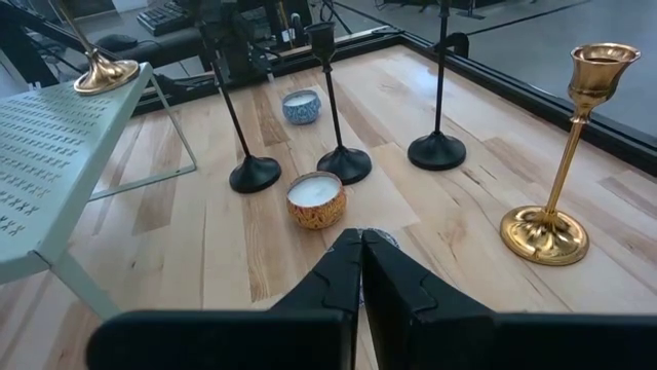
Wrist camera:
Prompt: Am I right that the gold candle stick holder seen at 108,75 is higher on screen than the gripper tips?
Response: yes

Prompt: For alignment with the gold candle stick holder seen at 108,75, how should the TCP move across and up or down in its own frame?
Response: left 9.3 inches, up 1.7 inches

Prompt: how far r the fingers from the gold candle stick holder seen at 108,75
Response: 13.9 inches

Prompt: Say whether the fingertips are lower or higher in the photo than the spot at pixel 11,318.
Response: higher

